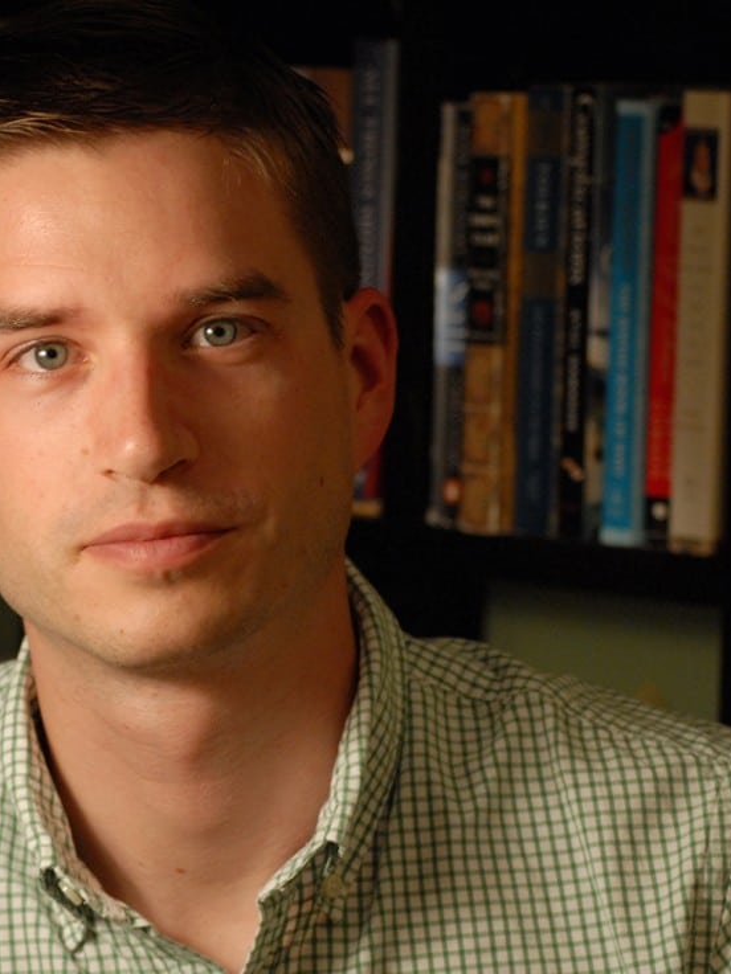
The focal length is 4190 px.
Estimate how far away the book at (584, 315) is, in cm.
207.9
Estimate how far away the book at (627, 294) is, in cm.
207.1
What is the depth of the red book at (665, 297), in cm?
206.7
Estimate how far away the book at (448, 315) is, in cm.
211.1
